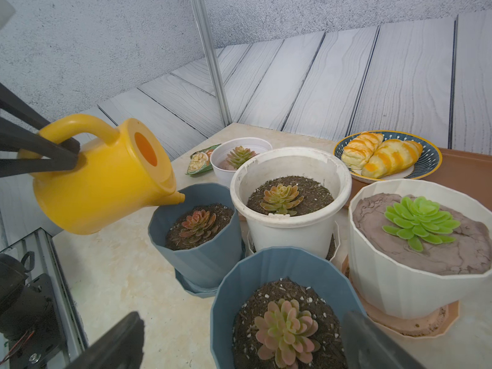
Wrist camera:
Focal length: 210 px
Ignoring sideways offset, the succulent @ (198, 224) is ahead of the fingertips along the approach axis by 201 millimeters.
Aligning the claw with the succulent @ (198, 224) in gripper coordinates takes 72 millimeters left and 87 millimeters down.
